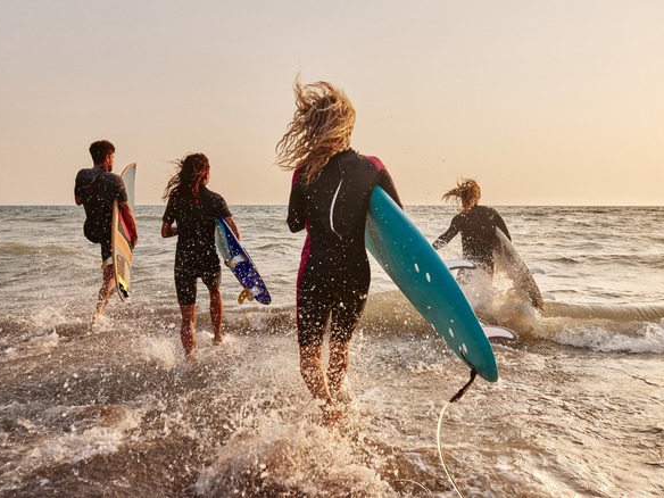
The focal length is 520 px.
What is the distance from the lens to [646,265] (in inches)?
515

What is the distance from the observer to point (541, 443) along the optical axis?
326 centimetres

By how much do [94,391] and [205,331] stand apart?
7.28 feet

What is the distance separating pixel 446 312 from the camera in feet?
9.63

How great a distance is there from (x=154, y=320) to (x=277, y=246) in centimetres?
970

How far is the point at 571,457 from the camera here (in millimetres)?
3108

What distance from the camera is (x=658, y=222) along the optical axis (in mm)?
32642

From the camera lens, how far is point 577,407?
155 inches

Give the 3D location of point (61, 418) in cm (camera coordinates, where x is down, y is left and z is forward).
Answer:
(116, 184, 342)

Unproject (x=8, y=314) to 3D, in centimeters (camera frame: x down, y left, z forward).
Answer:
(88, 434, 667)

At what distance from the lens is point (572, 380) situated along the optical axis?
464 cm

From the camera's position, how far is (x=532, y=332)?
6376mm

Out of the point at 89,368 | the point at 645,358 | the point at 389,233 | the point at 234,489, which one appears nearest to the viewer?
the point at 234,489

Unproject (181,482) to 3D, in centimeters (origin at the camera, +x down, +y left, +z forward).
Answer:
(121, 78, 264)

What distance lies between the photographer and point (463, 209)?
22.3 feet

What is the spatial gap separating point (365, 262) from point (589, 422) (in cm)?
205

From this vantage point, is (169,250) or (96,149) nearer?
(96,149)

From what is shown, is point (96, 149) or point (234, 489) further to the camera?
point (96, 149)

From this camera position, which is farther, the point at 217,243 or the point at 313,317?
the point at 217,243

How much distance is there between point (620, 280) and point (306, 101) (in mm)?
9597

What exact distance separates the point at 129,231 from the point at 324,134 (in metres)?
3.69

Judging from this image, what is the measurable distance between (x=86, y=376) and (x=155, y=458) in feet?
6.15

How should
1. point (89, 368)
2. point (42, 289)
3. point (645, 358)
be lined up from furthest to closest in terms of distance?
point (42, 289) → point (645, 358) → point (89, 368)
